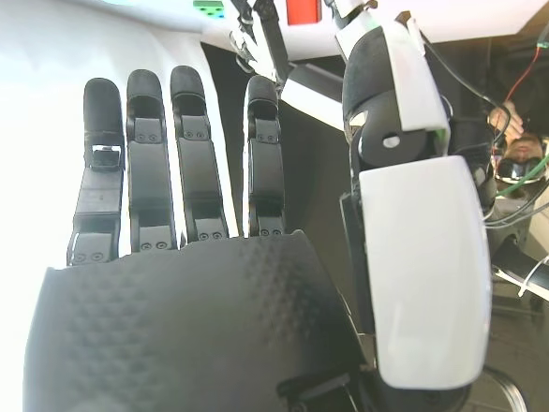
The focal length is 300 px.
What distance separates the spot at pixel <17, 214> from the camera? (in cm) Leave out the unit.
35.7
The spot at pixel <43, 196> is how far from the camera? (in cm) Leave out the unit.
37.7
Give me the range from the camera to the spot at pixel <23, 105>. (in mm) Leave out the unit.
365
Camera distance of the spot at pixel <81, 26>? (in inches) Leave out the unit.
17.1
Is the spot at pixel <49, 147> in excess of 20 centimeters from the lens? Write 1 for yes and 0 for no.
1
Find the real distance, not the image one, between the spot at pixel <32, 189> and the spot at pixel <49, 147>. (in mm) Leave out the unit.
60
